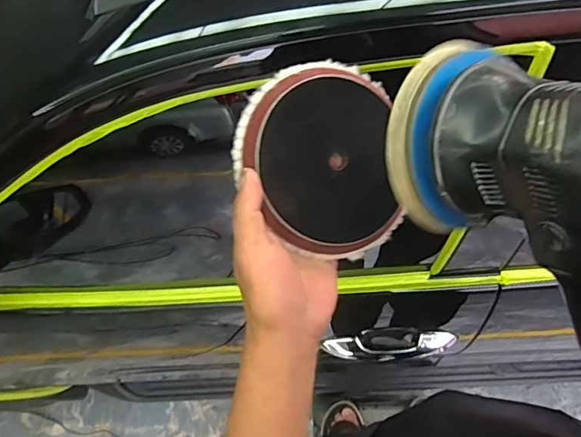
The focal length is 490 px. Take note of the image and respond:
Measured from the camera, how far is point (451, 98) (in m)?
0.27

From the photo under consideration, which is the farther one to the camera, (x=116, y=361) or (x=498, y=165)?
(x=116, y=361)

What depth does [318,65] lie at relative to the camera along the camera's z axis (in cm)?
37.8

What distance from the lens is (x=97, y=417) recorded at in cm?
194.3

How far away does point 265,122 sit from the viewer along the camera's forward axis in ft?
1.16

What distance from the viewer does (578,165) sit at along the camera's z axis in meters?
0.22

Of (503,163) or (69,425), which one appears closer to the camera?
(503,163)

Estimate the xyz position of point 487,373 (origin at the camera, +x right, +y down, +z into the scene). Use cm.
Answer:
(60.3, 46.0, 152.6)

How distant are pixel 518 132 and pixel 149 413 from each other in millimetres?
1949

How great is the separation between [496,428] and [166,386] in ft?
5.04

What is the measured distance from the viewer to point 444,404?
1.548ft

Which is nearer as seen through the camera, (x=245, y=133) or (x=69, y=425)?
(x=245, y=133)

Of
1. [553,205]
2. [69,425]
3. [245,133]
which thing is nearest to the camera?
[553,205]

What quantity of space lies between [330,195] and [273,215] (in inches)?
1.81

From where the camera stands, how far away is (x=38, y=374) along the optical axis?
1.61 metres

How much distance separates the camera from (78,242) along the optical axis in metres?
1.06

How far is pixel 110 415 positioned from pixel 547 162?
6.622 ft

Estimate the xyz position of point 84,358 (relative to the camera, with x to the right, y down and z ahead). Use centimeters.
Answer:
(-65.8, 44.0, 169.3)

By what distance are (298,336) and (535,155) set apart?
7.68 inches

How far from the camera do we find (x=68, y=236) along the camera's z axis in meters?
1.05

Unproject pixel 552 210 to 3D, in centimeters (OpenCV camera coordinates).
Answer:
(13.2, -0.5, 24.2)

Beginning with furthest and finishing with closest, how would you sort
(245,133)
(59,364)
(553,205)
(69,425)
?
1. (69,425)
2. (59,364)
3. (245,133)
4. (553,205)

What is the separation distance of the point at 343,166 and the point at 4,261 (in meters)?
0.82
